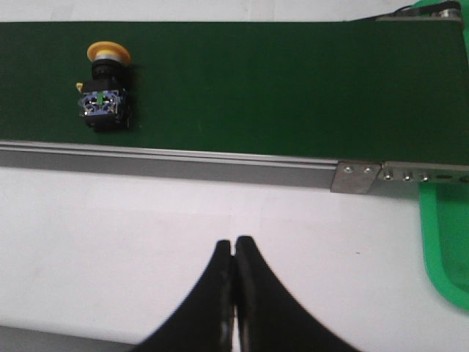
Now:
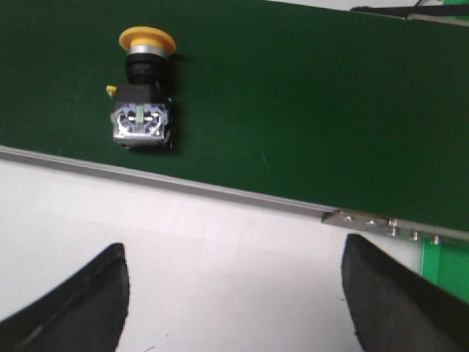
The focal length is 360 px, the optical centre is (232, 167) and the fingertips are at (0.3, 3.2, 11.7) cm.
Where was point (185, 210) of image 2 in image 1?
[211, 194]
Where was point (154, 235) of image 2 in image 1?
[188, 216]
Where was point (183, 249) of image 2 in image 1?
[213, 225]
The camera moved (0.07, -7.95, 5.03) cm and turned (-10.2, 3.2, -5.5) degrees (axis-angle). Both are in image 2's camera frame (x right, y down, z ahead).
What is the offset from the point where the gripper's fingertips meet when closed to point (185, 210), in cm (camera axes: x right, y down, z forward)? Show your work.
In image 1: (211, 194)
Lens distortion: small
With the camera's turn undone = (211, 194) rotated by (10.2, -3.2, 5.5) degrees = (191, 127)
Shift in y = 127 - 210 = -83 px
Pixels from centre = 127 - 167 = -40 px
Depth = (focal length * move down - pixels from centre * move ahead) / shift = (360 * (-7.95) - (-40) * 5.03) / (-83) = (-2862 - (-201.2)) / (-83) = -2660.8 / (-83) = 32.1 cm
Right of the camera = (x - centre x) * depth / focal length = (185 - 232) * 32.1 / 360 = -4.2 cm
Down from the camera = (y - centre y) * depth / focal length = (210 - 167) * 32.1 / 360 = 3.8 cm
From the fingertips = (right, down, depth) - fingertips = (-4.2, 3.8, 32.1) - (0.3, 3.2, 11.7) = (-4.5, 0.6, 20.4) cm
Between the fingers? no
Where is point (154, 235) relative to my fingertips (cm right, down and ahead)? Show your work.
In image 1: (188, 216)
Lens distortion: small
With the camera's turn undone = (188, 216) rotated by (10.2, -3.2, 5.5) degrees = (166, 146)
Shift in y = 146 - 235 = -89 px
Pixels from centre = 146 - 167 = -21 px
Depth = (focal length * move down - pixels from centre * move ahead) / shift = (360 * (-7.95) - (-21) * 5.03) / (-89) = (-2862 - (-105.63)) / (-89) = -2756.37 / (-89) = 31.0 cm
Right of the camera = (x - centre x) * depth / focal length = (154 - 232) * 31.0 / 360 = -6.7 cm
Down from the camera = (y - centre y) * depth / focal length = (235 - 167) * 31.0 / 360 = 5.9 cm
From the fingertips = (right, down, depth) - fingertips = (-6.7, 5.9, 31.0) - (0.3, 3.2, 11.7) = (-7.0, 2.7, 19.3) cm
Between the fingers? no
